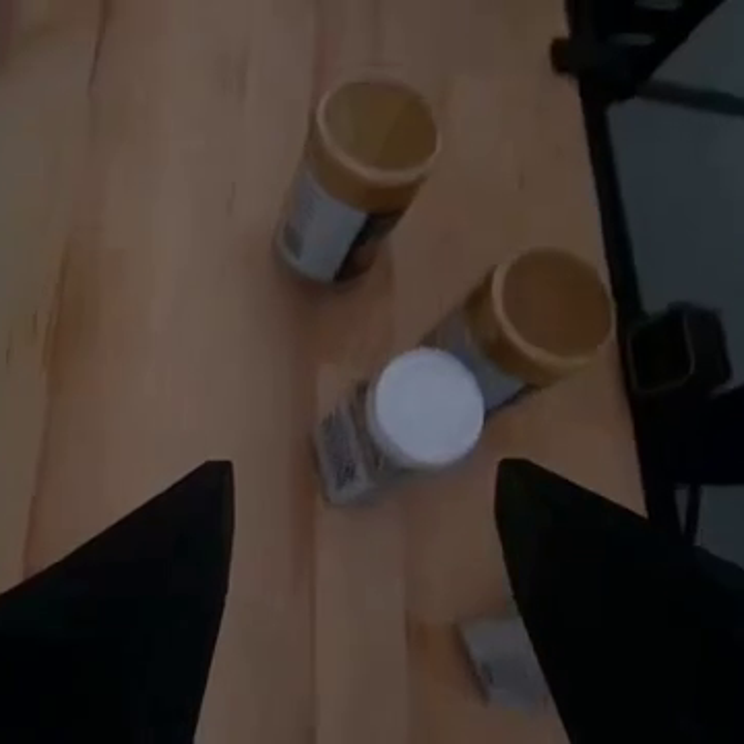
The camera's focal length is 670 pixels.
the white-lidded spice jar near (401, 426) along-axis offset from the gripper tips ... 5.3 in
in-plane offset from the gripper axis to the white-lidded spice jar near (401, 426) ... 1.0 in right, 1.9 in down
